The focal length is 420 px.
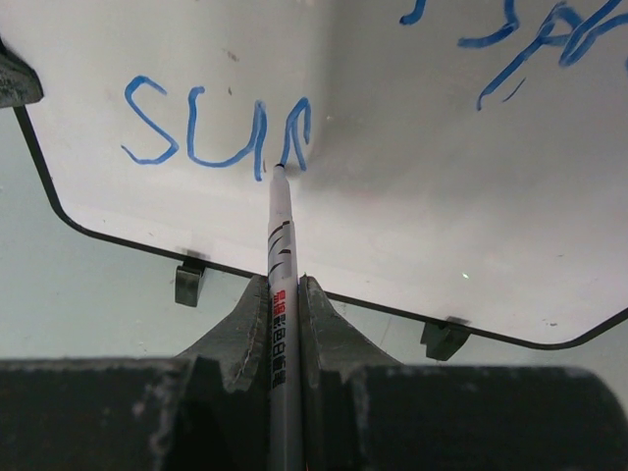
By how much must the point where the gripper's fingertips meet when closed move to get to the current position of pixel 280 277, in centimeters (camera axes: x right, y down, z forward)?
(-0.1, -0.5, -1.9)

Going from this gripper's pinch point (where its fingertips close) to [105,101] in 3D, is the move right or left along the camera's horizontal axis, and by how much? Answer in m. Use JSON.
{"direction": "left", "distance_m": 0.073}

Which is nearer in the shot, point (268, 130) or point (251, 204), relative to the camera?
point (268, 130)

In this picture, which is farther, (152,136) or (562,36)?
(152,136)

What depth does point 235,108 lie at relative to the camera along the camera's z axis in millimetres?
156

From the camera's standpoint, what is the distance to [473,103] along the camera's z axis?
0.466 ft

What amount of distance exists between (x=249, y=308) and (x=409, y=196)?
3.82 inches

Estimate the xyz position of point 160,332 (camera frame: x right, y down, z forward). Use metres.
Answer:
(-0.095, 0.060, 0.255)

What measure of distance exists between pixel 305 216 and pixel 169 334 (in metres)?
0.126

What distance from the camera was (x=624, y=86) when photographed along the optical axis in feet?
0.431

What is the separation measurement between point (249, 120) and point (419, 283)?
12.0cm

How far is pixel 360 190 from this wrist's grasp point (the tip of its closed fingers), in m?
0.055

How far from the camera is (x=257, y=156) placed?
0.172 m

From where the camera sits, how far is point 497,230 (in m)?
0.184

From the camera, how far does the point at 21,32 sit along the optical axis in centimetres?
14.6

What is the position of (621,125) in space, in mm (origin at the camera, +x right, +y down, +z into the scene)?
(99, -36, 141)

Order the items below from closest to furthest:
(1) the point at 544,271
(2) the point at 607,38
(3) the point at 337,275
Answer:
(2) the point at 607,38, (1) the point at 544,271, (3) the point at 337,275

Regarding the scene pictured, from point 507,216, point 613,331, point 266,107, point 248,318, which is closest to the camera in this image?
point 248,318

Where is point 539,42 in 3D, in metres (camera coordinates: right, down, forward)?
(0.065, -0.056, 0.125)

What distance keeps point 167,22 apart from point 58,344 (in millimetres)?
212

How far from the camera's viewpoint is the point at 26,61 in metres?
0.154

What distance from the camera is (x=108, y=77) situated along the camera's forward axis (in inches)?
6.07

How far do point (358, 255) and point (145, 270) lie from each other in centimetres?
13.2

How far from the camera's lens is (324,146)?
164mm

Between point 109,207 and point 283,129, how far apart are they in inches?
4.40

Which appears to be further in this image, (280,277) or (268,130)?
(268,130)

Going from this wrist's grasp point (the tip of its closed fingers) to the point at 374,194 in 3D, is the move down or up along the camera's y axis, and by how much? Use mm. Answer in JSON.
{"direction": "up", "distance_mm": 35}
